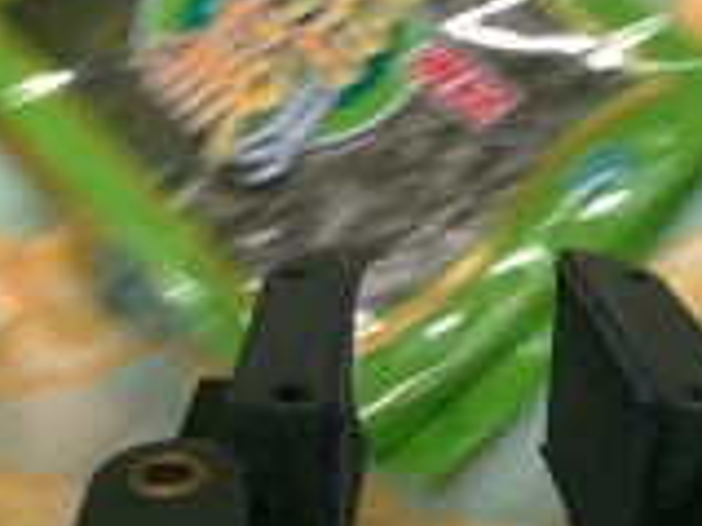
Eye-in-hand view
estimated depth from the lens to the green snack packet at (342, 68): 0.172 metres
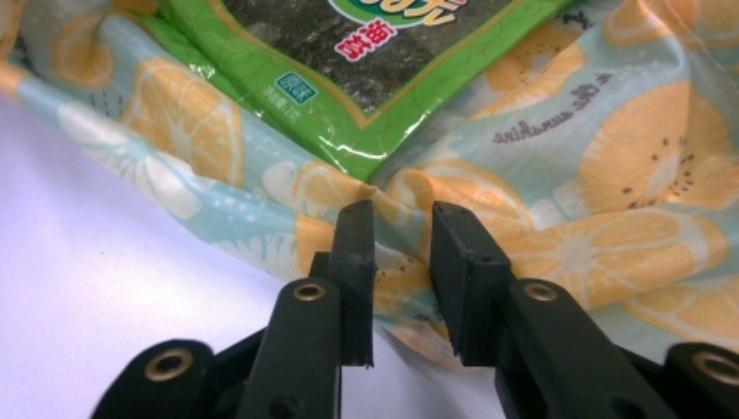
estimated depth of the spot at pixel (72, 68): 0.108 metres
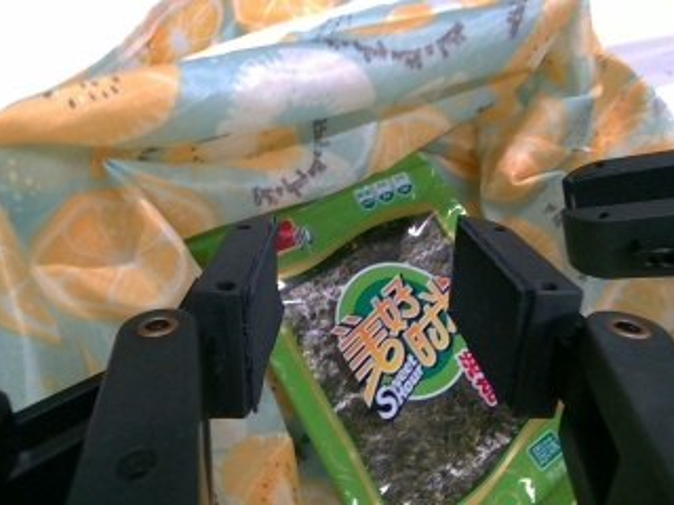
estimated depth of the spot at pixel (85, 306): 0.118 metres
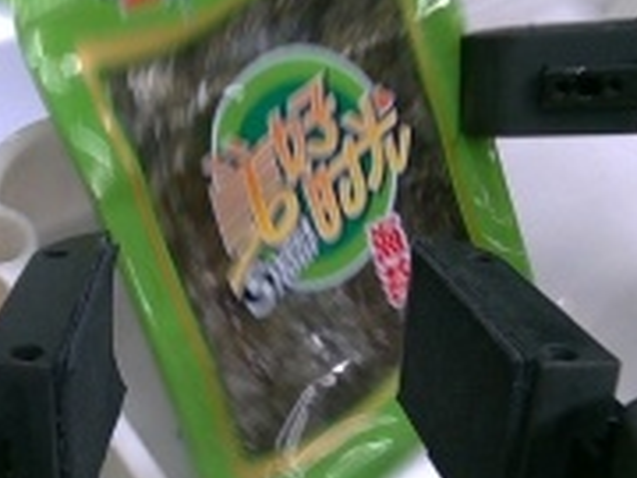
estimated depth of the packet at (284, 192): 0.169 metres
